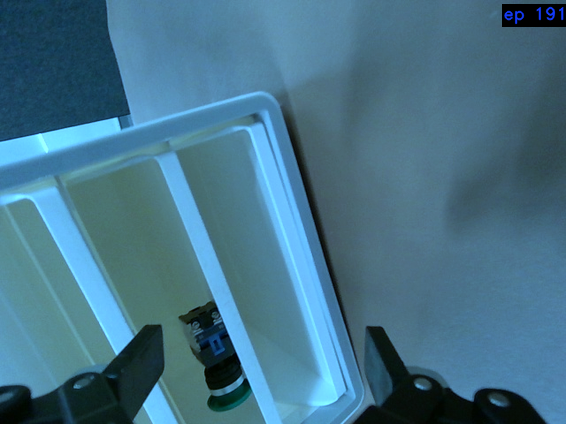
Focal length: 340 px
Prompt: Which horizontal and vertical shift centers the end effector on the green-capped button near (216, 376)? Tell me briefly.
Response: Shift 1.8in left and 3.1in down.

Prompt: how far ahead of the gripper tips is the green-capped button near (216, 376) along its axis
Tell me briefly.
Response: About 4.3in, forward only.

